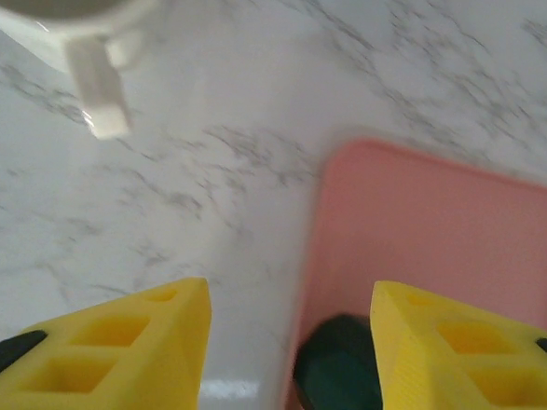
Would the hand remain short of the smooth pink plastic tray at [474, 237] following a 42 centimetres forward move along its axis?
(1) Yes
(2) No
(2) No
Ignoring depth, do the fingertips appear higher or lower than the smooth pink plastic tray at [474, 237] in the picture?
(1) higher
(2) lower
(2) lower
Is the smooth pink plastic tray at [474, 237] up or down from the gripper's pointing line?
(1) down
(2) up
(1) down
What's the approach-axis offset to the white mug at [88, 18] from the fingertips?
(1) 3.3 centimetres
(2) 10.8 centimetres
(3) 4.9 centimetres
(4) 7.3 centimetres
(4) 7.3 centimetres
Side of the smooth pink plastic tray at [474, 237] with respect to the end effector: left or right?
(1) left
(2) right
(2) right
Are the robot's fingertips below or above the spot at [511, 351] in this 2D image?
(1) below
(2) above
(2) above
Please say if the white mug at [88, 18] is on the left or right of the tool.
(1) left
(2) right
(1) left
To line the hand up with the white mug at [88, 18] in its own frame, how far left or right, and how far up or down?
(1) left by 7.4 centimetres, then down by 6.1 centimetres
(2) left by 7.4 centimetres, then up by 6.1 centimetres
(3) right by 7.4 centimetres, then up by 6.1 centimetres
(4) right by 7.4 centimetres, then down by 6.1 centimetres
(2) left by 7.4 centimetres, then up by 6.1 centimetres
